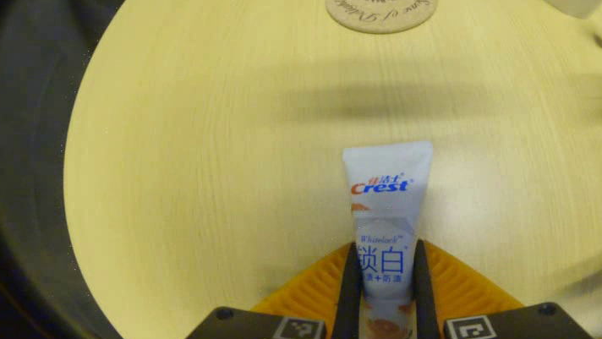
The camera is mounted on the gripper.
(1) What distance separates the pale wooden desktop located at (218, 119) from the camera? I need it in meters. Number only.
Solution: 0.227
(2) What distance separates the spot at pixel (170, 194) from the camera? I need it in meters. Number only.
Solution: 0.230
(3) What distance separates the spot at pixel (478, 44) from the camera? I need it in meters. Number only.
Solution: 0.165
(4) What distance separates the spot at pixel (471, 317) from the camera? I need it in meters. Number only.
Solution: 0.064
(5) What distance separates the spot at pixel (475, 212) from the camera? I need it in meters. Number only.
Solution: 0.151
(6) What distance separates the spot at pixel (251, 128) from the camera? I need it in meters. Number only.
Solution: 0.213
